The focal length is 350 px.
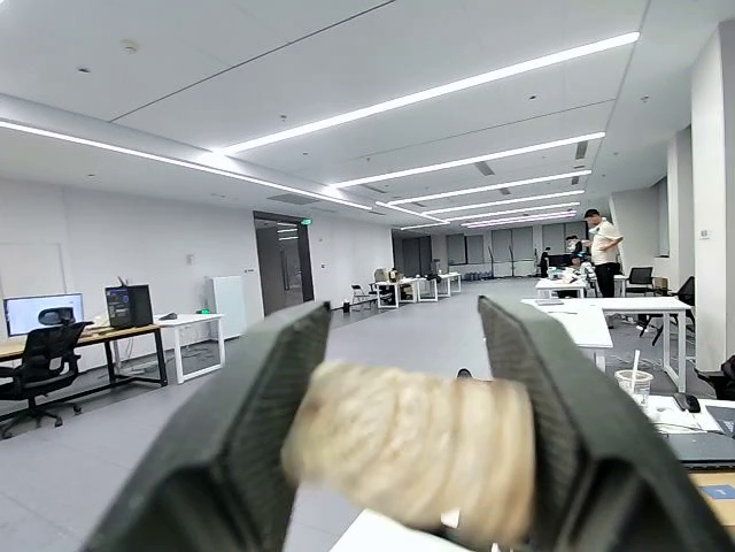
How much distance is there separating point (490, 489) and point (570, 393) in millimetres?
22

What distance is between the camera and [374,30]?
2.127 meters

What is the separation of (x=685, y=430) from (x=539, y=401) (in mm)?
1032

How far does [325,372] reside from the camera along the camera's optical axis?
0.079 m

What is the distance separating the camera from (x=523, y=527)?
2.44 inches

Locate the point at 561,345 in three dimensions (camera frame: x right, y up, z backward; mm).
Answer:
(32, -10, -66)

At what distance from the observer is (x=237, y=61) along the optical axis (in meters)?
2.313

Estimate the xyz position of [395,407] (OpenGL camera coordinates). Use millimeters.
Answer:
(1, -23, -71)

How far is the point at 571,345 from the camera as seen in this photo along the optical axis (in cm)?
6.6

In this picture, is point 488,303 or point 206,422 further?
point 488,303

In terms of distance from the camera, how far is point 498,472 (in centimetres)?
6.2

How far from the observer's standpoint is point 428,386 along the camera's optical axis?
0.074 m

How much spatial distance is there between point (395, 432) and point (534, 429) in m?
0.026

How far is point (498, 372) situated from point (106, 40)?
9.904 feet

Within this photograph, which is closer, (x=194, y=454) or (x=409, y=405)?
(x=194, y=454)

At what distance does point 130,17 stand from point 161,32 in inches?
6.40

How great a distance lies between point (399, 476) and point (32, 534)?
2355mm

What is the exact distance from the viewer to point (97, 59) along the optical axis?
86.12 inches

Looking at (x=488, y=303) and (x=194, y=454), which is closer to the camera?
(x=194, y=454)

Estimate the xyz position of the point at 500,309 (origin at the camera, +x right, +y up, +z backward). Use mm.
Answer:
(25, -4, -80)

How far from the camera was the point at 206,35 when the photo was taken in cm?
207.5
